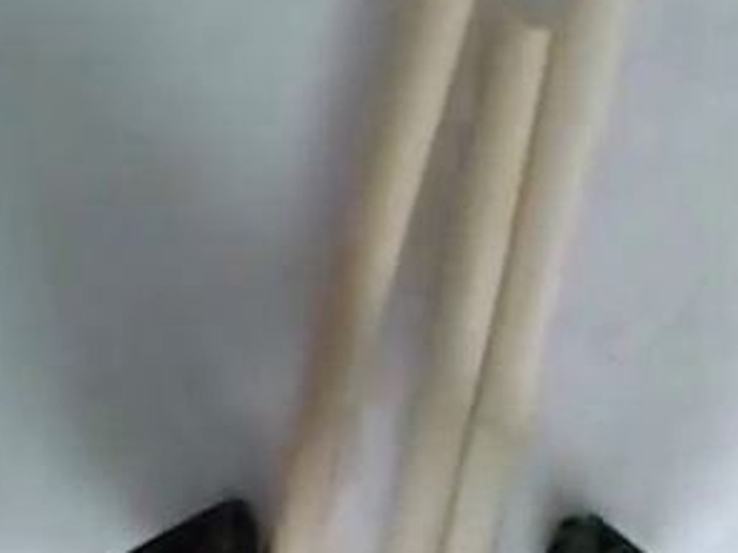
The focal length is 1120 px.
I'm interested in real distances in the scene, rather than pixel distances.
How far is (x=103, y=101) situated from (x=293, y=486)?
1.85 inches

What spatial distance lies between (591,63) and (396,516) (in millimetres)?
54

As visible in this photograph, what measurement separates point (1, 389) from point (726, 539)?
0.275ft

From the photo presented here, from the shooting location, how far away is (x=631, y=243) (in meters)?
0.119

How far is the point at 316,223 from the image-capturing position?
0.118 metres

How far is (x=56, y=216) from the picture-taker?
115 millimetres

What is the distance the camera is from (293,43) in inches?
4.42

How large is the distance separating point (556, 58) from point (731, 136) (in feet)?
0.064

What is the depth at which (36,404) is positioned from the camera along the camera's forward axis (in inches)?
4.78

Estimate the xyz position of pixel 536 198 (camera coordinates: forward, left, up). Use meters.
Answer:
(0.117, -0.017, 0.008)

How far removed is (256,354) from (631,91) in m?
0.047

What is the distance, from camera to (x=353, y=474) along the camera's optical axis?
127 mm

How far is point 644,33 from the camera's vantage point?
113 mm

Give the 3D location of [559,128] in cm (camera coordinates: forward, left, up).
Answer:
(11.5, -1.9, 1.5)

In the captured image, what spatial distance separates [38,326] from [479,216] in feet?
0.157

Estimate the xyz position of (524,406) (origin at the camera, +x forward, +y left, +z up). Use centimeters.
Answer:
(12.4, -1.7, -1.4)

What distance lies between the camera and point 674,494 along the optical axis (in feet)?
0.422

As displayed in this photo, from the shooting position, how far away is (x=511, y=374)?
0.402ft
